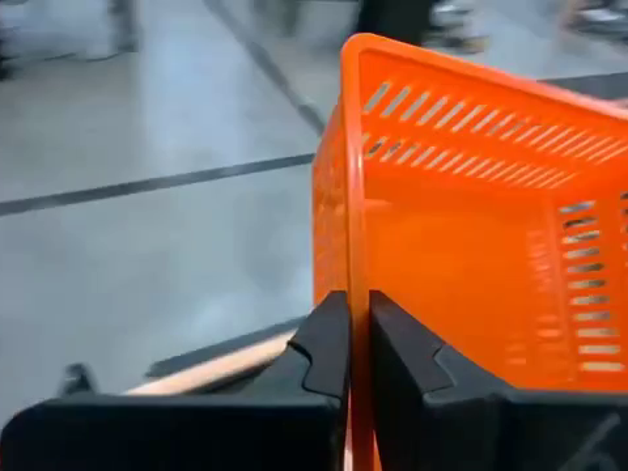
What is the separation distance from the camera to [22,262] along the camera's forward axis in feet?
4.866

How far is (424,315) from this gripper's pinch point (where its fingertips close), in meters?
0.074

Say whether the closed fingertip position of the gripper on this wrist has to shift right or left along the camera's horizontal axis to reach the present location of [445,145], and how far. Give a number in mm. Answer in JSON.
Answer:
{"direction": "right", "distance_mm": 44}

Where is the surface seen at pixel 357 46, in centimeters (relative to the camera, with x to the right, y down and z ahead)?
(1.3, -5.8, 13.0)

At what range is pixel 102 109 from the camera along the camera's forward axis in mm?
2215

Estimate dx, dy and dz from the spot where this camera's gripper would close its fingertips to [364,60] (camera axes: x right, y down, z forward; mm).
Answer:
(5, -76, 27)

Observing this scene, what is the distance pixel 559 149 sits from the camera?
184 millimetres

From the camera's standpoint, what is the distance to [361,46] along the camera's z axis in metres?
0.130

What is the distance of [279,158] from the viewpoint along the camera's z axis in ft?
7.145

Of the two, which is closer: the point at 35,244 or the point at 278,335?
the point at 278,335

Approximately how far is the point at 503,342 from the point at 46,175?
2.047 metres

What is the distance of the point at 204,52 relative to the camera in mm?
2880

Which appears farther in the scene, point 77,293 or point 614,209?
point 77,293

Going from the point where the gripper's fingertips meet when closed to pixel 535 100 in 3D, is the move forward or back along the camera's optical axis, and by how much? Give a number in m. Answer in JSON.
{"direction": "forward", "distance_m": 0.050}

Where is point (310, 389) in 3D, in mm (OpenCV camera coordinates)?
(0, 21, 59)

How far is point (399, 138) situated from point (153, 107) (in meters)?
2.403

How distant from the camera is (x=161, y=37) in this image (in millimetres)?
2929

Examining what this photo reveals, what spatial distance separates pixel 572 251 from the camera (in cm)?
20.7

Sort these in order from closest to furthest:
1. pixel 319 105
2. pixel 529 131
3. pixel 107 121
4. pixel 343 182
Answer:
pixel 343 182
pixel 529 131
pixel 107 121
pixel 319 105

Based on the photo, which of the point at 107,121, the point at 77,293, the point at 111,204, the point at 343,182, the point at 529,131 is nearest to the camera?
the point at 343,182

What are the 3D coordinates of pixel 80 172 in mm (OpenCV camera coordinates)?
(-1018, -276, 1851)

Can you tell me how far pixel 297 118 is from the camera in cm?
249.1

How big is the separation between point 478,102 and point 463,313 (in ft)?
0.283

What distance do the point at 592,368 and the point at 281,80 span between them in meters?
2.842

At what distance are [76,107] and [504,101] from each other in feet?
8.120

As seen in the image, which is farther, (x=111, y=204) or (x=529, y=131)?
(x=111, y=204)

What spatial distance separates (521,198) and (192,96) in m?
2.515
